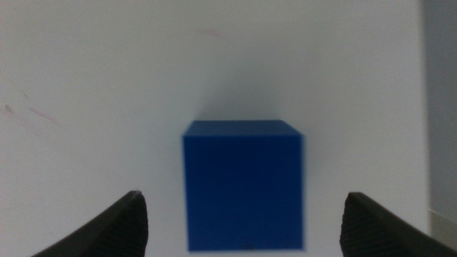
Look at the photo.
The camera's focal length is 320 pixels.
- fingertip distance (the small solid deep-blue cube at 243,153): 2.5 centimeters
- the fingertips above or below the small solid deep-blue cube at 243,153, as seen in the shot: below
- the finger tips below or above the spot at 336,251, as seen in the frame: above
